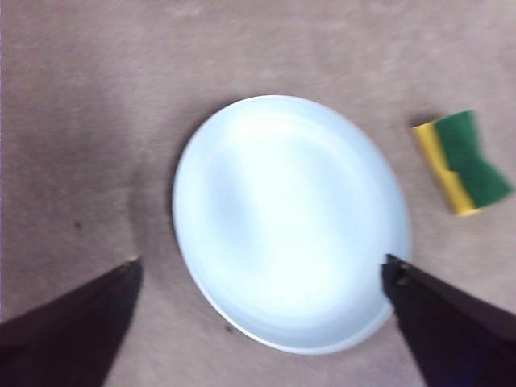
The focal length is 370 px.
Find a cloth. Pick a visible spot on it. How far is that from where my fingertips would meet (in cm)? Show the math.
Where the fingertips would meet: pixel (263, 267), depth ≈ 13.3 cm
Cloth: pixel (464, 162), depth ≈ 36.6 cm
Ahead = object depth − fingertip depth = 36.6 − 13.3 = 23.3 cm
Right of the fingertips ≈ 19.9 cm
Down from the fingertips ≈ -5.8 cm
Straight-line distance = √(ahead² + right² + down²) = √(23.3² + 19.9² + (-5.8)²) = 31.2 cm
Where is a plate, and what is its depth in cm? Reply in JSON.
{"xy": [289, 222], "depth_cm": 30.5}
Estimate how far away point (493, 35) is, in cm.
53.4
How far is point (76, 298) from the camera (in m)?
0.10
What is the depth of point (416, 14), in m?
0.48
